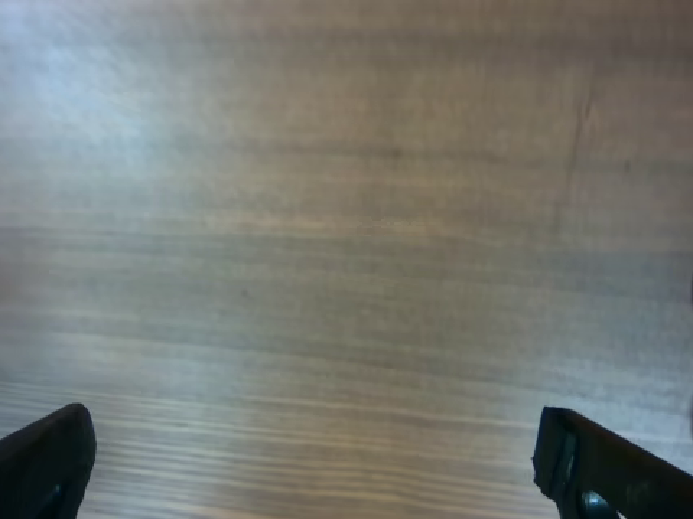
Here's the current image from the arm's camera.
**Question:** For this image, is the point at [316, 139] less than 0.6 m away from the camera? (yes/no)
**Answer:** yes

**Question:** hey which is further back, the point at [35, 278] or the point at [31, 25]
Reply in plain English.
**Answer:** Looks like the point at [35, 278].

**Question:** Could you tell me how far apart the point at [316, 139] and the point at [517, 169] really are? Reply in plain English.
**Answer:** Around 0.116 m.

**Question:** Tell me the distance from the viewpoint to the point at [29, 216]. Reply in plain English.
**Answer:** Maybe 0.305 m.

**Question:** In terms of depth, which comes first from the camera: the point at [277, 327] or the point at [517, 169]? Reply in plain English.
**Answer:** Pretty sure it's the point at [517, 169].

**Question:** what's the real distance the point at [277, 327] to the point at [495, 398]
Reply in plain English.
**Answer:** About 0.150 m, straight-line.

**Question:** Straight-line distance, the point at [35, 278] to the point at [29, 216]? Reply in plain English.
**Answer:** Best guess: 0.045 m.

